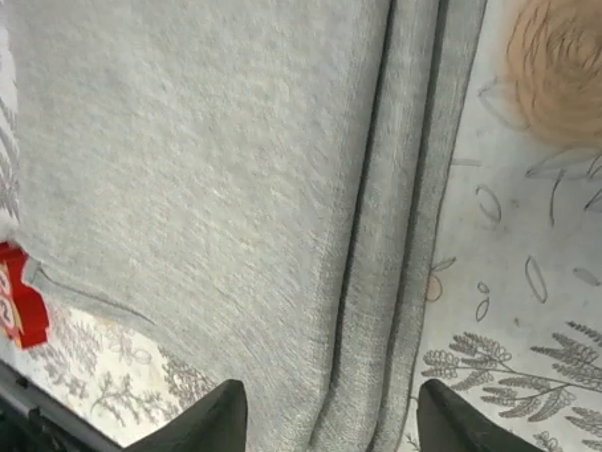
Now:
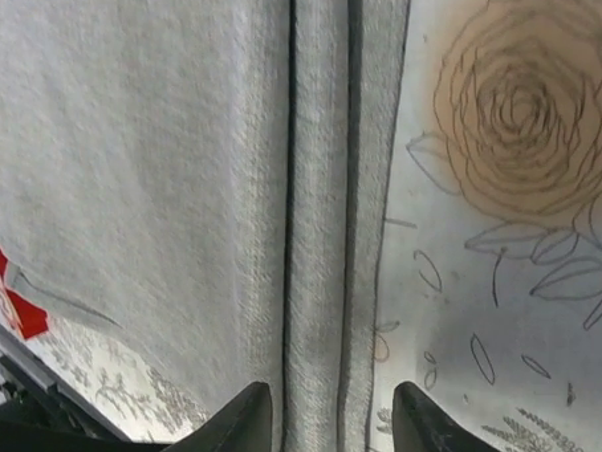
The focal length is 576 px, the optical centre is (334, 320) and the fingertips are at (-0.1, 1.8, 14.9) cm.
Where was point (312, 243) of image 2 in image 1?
[388, 177]
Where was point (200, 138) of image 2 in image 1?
[277, 105]
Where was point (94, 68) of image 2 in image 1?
[174, 51]
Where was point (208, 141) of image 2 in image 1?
[285, 106]
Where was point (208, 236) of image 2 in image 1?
[270, 197]
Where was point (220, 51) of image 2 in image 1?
[314, 21]
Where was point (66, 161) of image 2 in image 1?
[115, 150]
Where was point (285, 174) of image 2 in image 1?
[370, 116]
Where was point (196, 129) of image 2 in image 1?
[274, 96]
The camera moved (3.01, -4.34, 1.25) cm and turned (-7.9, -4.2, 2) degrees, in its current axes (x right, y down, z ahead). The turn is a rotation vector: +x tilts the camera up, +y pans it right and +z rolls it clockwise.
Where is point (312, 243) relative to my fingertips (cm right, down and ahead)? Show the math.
In image 1: (388, 177)
Lens distortion: small
Corrected for the turn = (388, 177) rotated by (7.9, 4.2, -2) degrees = (428, 85)
Disparity in y = 85 − 243 = -158 px
Pixels from centre = 85 − 320 = -235 px
Depth = (focal length × move down − pixels from centre × move ahead) / disparity = (576 × (-4.34) − (-235) × 1.25) / (-158) = (-2499.84 − (-293.75)) / (-158) = -2206.09 / (-158) = 14.0 cm
Right of the camera = (x − centre x) × depth / focal length = (312 − 334) × 14.0 / 576 = -0.5 cm
Down from the camera = (y − centre y) × depth / focal length = (243 − 320) × 14.0 / 576 = -1.9 cm
Offset = (right, down, depth) − fingertips = (-0.5, -1.9, 14.0) − (-0.1, 1.8, 14.9) = (-0.4, -3.7, -0.9) cm
Between the fingers? no
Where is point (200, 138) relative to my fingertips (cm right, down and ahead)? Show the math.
In image 1: (277, 105)
Lens distortion: small
Corrected for the turn = (277, 105) rotated by (7.9, 4.2, -2) degrees = (308, 12)
Disparity in y = 12 − 138 = -126 px
Pixels from centre = 12 − 320 = -308 px
Depth = (focal length × move down − pixels from centre × move ahead) / disparity = (576 × (-4.34) − (-308) × 1.25) / (-126) = (-2499.84 − (-385)) / (-126) = -2114.84 / (-126) = 16.8 cm
Right of the camera = (x − centre x) × depth / focal length = (200 − 334) × 16.8 / 576 = -3.9 cm
Down from the camera = (y − centre y) × depth / focal length = (138 − 320) × 16.8 / 576 = -5.3 cm
Offset = (right, down, depth) − fingertips = (-3.9, -5.3, 16.8) − (-0.1, 1.8, 14.9) = (-3.8, -7.1, 1.9) cm
Between the fingers? no
